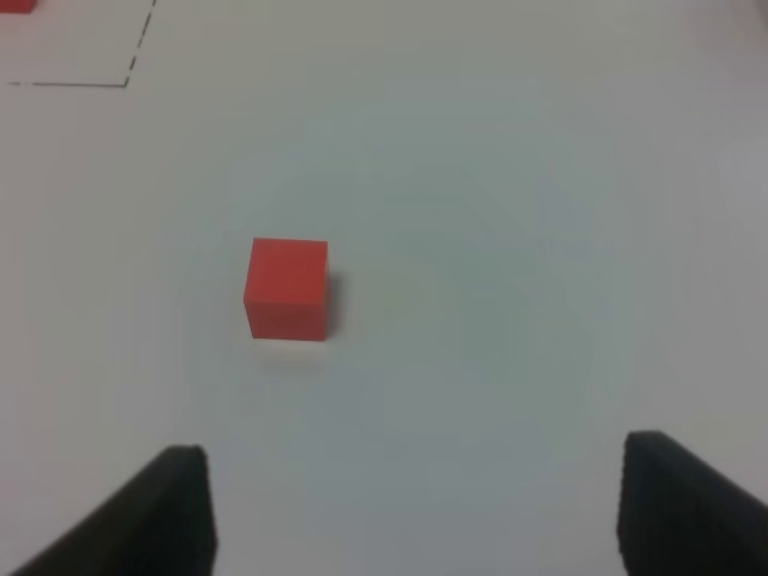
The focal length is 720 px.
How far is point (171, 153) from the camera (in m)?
0.481
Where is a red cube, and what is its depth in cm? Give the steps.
Location: (286, 303)
Endpoints: (284, 339), (288, 241)
Size in pixels = √((288 - 284)² + (339 - 241)²) = 98 px
Actual size ≈ 5.4 cm
Depth = focal length · actual size / size in pixels = 720 · 5.4 / 98 = 39.7 cm
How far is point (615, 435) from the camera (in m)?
0.367
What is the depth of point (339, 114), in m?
0.504
